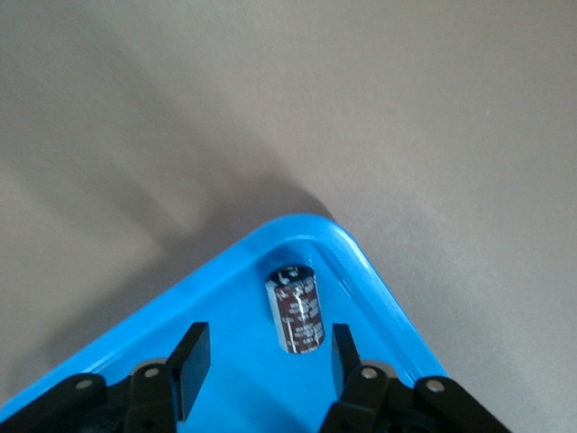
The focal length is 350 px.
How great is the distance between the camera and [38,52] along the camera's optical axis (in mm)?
184

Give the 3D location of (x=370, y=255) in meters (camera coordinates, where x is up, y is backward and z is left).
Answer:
(-0.023, -0.226, -0.051)

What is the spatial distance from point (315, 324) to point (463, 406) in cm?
11.6

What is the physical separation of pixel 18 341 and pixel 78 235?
0.093m

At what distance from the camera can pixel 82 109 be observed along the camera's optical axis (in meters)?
0.193

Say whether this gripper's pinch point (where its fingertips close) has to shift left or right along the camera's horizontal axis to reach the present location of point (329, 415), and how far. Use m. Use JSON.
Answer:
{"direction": "right", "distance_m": 0.020}

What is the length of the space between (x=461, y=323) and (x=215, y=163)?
19.9 cm

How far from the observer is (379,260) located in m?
0.227

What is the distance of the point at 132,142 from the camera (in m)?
0.199

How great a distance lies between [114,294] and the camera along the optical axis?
8.96 inches

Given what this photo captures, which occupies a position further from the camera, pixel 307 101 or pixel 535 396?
pixel 535 396

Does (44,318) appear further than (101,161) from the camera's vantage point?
Yes

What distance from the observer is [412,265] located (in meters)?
0.229

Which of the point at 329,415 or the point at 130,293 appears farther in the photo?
the point at 130,293

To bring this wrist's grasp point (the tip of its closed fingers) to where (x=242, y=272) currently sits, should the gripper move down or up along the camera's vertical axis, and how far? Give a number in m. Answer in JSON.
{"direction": "up", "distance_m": 0.029}

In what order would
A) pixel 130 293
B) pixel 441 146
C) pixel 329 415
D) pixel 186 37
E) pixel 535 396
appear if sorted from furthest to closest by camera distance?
pixel 535 396
pixel 130 293
pixel 441 146
pixel 186 37
pixel 329 415

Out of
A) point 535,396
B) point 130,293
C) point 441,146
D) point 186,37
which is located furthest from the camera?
point 535,396

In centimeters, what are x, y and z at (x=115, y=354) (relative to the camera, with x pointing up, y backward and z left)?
(-8.0, -20.7, 10.5)

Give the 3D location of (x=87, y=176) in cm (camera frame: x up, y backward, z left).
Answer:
(2.6, -20.4, 12.0)

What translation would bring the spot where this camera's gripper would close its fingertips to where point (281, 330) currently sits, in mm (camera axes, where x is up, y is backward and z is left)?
(-4, -45, -5)

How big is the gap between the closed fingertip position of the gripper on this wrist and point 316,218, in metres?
0.071

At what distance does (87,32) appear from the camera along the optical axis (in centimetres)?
18.2

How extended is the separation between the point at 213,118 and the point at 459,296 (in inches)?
7.76

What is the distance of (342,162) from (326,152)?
11 mm

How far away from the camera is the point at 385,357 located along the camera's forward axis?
9.72 inches

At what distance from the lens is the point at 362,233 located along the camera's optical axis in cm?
22.1

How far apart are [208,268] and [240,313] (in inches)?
2.23
